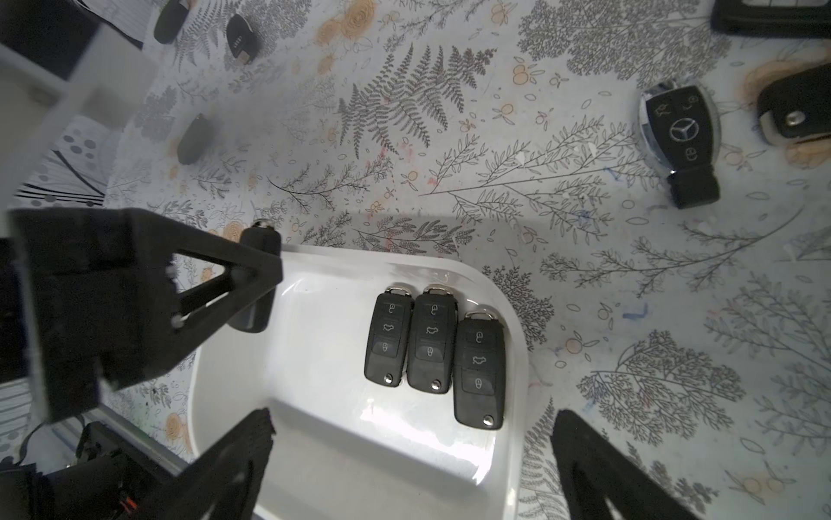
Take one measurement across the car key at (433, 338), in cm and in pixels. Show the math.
True size ≈ 3.2 cm
Edge pixels: (409, 336), (453, 340)
Size in pixels = √((453 − 409)² + (340 − 336)²) = 44 px
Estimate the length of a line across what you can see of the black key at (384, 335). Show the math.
True size ≈ 3.1 cm
Edge pixels: (368, 333), (407, 339)
Size in pixels = √((407 − 368)² + (339 − 333)²) = 39 px
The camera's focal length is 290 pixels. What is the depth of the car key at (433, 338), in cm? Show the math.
Distance from the camera = focal length × true size ÷ size in pixels = 290 × 3.2 ÷ 44 = 21.1 cm
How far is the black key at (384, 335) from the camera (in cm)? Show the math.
Distance from the camera = focal length × true size ÷ size in pixels = 290 × 3.1 ÷ 39 = 23.1 cm
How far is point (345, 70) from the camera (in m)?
0.305
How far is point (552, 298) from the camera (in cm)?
19.5
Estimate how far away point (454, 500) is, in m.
0.196
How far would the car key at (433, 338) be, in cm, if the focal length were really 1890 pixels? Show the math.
Distance from the camera = focal length × true size ÷ size in pixels = 1890 × 3.2 ÷ 44 = 137.5 cm
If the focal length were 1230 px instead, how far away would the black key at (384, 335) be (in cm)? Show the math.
Distance from the camera = focal length × true size ÷ size in pixels = 1230 × 3.1 ÷ 39 = 97.8 cm
